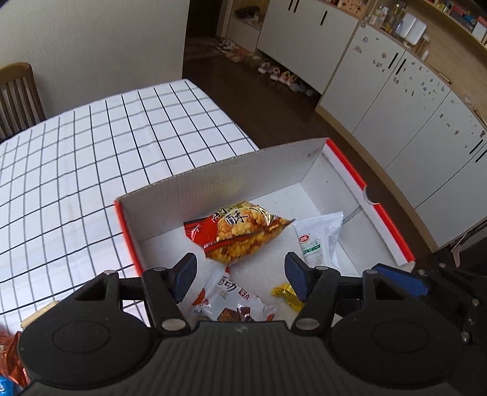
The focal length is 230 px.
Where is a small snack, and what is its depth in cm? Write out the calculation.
Location: (236, 231)
Edges: (230, 207), (247, 253)
Apparent size = √((247 − 230)² + (253 − 207)²) = 49 px
Actual size ≈ 5.0 cm
Distance = focal length × actual size / apparent size = 230 × 5.0 / 49 = 23.5 cm
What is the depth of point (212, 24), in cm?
213.9
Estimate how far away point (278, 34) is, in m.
1.690
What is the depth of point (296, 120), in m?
1.688
